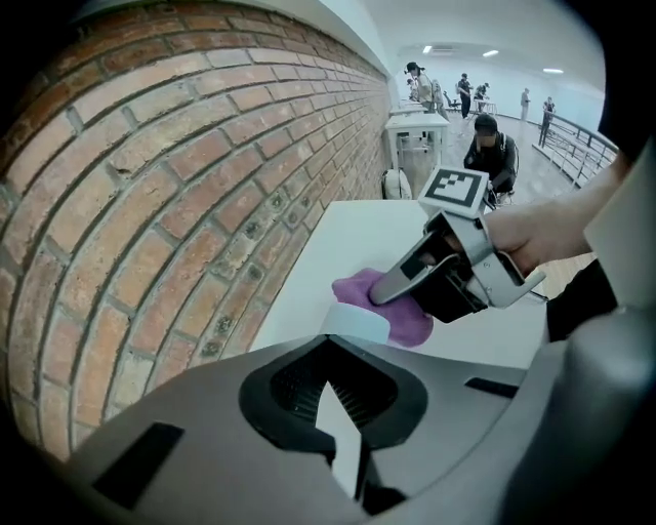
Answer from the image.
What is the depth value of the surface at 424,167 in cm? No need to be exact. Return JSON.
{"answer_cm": 201}
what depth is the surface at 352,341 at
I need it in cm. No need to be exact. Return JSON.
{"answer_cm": 9}
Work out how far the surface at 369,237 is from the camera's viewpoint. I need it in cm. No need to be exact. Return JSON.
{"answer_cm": 41}
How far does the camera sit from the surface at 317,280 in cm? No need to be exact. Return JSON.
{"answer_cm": 38}
